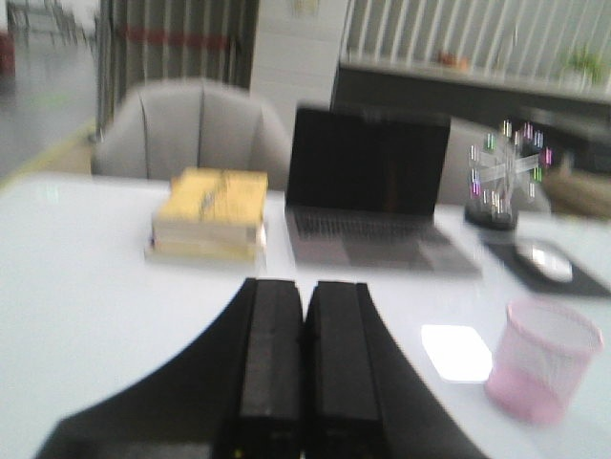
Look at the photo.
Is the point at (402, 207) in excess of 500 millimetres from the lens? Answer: yes
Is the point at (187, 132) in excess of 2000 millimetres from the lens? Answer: no
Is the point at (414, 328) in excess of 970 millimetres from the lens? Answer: no
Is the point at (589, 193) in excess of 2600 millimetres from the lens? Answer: no
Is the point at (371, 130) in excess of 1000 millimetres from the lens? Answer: no
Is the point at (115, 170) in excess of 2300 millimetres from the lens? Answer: no
